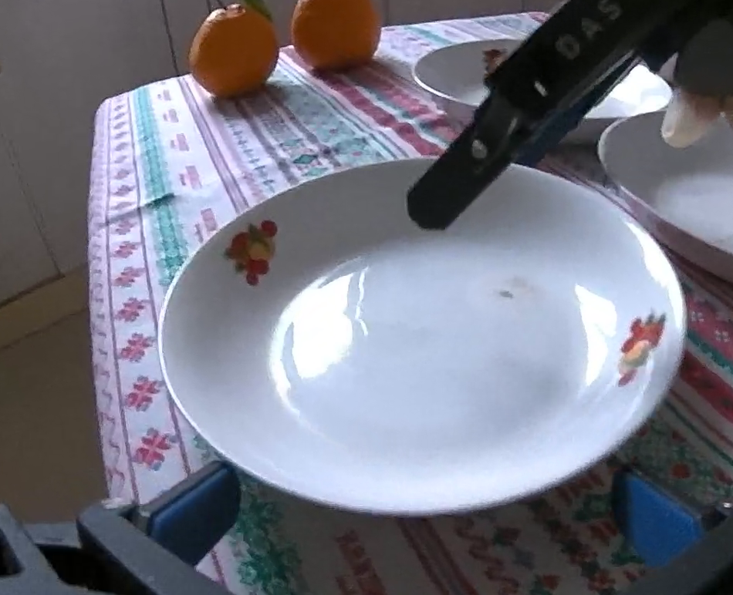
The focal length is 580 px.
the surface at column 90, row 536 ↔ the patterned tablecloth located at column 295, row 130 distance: 34.3cm.
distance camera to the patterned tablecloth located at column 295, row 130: 38.8cm.
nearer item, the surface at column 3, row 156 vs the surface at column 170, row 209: The surface at column 170, row 209.
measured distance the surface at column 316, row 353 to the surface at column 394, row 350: 2.8cm.
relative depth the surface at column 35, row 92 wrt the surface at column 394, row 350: 68.9cm.
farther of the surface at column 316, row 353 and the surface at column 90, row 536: The surface at column 316, row 353.
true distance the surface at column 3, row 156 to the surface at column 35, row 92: 13.7cm.
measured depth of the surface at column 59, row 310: 115.1cm.
